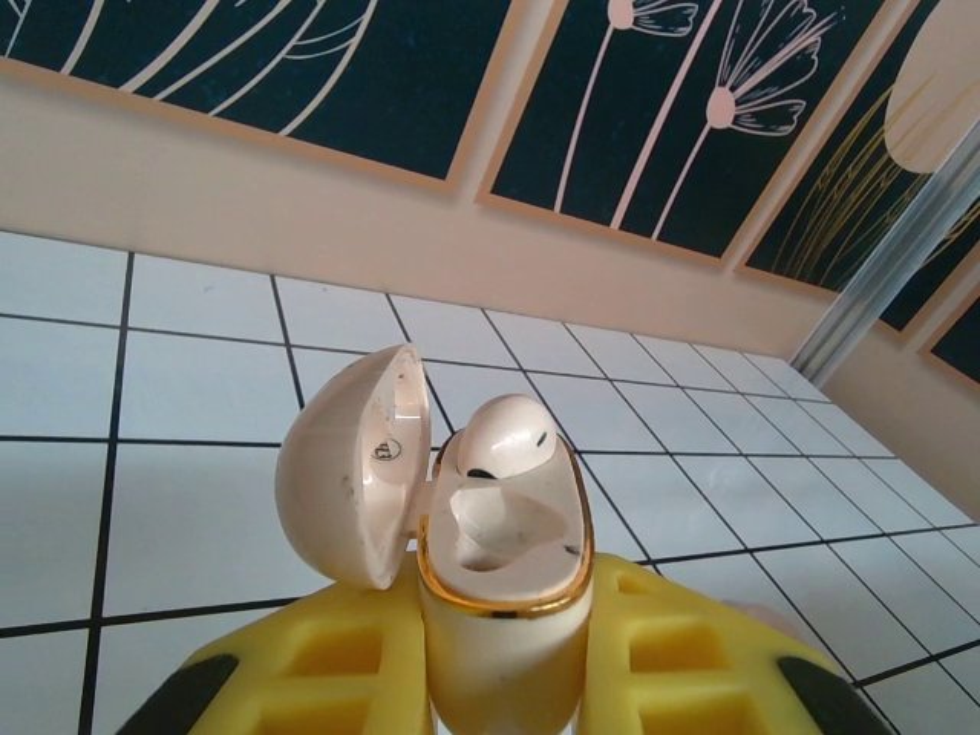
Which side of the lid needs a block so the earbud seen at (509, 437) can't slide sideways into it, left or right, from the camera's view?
right
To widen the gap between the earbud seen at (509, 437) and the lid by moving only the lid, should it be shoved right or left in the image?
left
